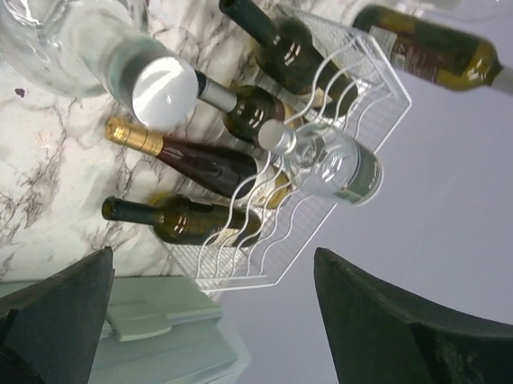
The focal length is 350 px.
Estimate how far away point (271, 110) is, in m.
0.463
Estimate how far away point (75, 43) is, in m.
0.177
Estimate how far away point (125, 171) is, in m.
0.469
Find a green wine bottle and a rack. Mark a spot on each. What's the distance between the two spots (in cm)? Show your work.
Green wine bottle: pixel (182, 220), depth: about 50.0 cm
Rack: pixel (380, 104), depth: about 54.7 cm
Gap in the image plane: about 35.1 cm
Depth gap = 54.7 - 50.0 = 4.7 cm
Total distance = sqrt(gap in the image plane^2 + depth gap^2) = sqrt(35.1^2 + 4.7^2) = 35.4 cm
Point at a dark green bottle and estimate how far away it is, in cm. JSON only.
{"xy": [288, 55], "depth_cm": 42.2}
